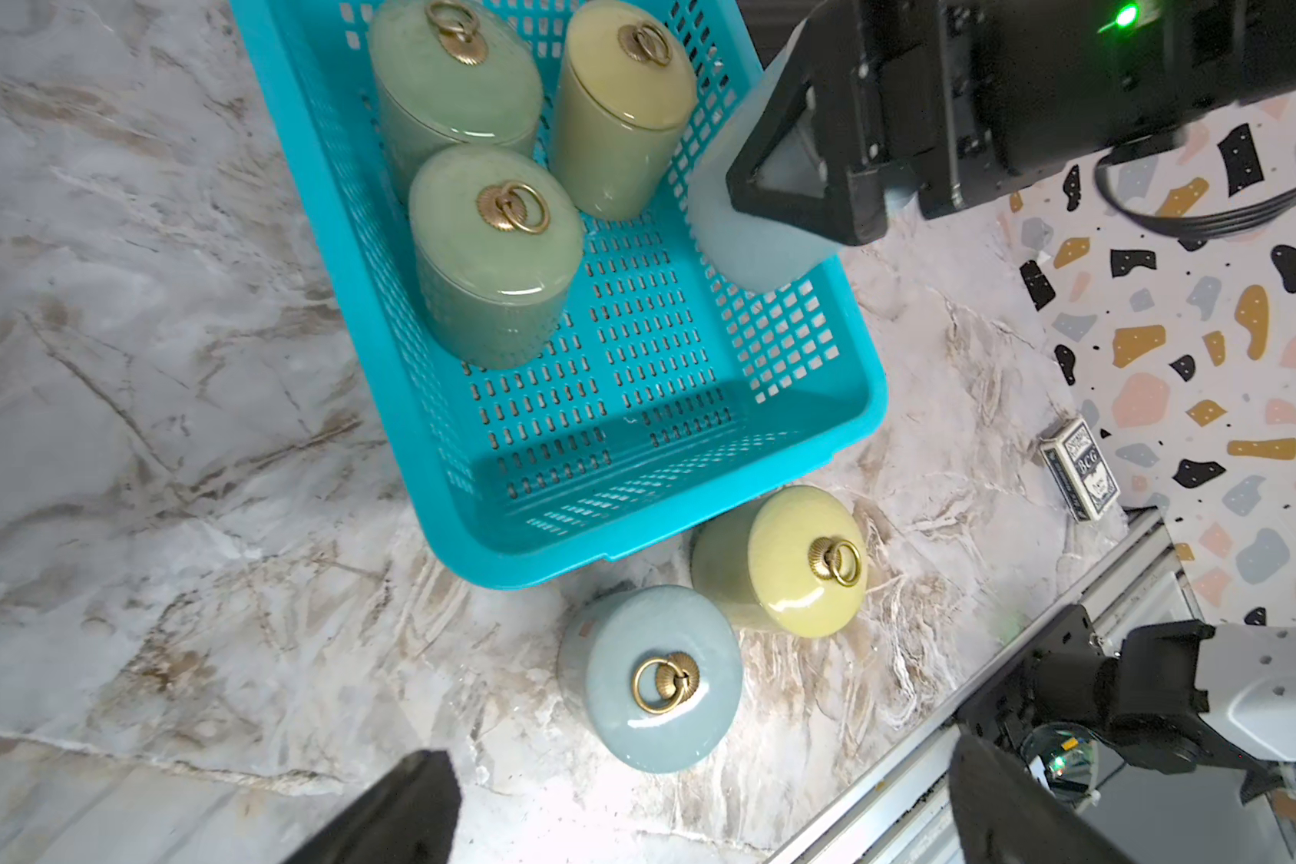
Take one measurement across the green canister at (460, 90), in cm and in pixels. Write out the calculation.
Actual span ≈ 7.8 cm
Opposite edges: (379, 103), (541, 79)
Span in pixels = √((541 − 379)² + (103 − 79)²) = 164 px
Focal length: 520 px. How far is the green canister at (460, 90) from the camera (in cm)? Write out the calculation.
Depth = focal length × actual span ÷ span in pixels = 520 × 7.8 ÷ 164 = 24.7 cm
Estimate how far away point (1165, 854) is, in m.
0.507
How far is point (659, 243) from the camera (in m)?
0.388
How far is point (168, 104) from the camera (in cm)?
27.7
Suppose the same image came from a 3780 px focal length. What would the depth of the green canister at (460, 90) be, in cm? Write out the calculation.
Depth = focal length × actual span ÷ span in pixels = 3780 × 7.8 ÷ 164 = 179.8 cm
